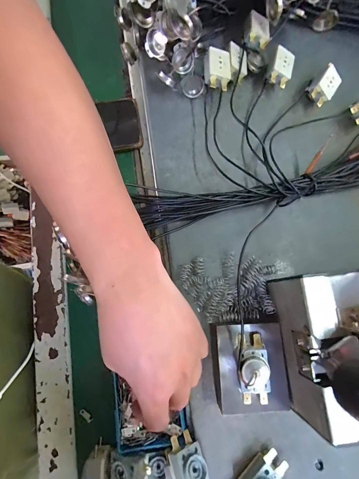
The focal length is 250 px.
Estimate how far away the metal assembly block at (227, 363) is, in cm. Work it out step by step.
Endpoints: (250, 323), (250, 413)
True size ≈ 9.1 cm
Size in the image = 413 - 323 = 90 px
Distance = focal length * true size / size in the image = 250 * 9.1 / 90 = 25.3 cm
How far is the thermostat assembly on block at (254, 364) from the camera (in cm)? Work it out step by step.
Endpoints: (250, 332), (250, 404)
True size ≈ 6.8 cm
Size in the image = 404 - 332 = 72 px
Distance = focal length * true size / size in the image = 250 * 6.8 / 72 = 23.6 cm
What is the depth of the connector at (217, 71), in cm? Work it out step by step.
Endpoints: (215, 47), (215, 88)
True size ≈ 5.0 cm
Size in the image = 88 - 47 = 41 px
Distance = focal length * true size / size in the image = 250 * 5.0 / 41 = 30.5 cm
